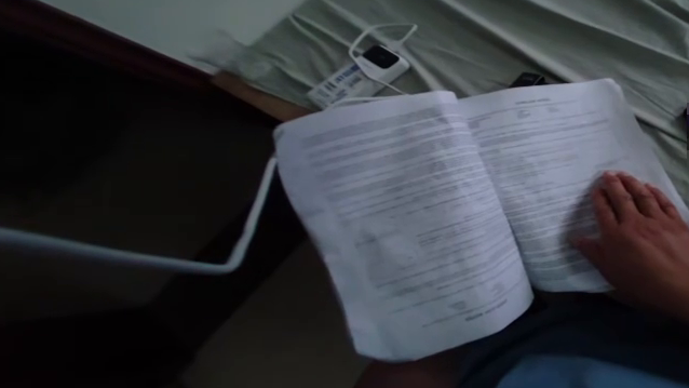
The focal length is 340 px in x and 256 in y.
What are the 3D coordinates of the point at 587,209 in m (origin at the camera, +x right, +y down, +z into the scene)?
(0.230, 0.031, 0.300)

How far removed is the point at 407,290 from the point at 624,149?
0.289 m

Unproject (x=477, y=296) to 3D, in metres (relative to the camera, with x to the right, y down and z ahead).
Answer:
(0.107, 0.125, 0.309)

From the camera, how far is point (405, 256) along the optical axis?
1.118ft

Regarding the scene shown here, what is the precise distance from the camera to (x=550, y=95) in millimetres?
328

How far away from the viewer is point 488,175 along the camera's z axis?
0.341 metres

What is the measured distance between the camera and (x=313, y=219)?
14.50 inches

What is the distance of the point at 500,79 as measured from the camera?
424 millimetres

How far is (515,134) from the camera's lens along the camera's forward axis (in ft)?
1.100

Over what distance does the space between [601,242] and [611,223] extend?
0.088 ft

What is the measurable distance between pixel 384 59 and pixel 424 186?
30.6 cm

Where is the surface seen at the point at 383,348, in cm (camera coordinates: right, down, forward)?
(3.4, 17.7, 34.5)

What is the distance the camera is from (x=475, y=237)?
0.315 m

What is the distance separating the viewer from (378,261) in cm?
35.8

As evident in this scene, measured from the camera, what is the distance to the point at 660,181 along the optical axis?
0.257 m
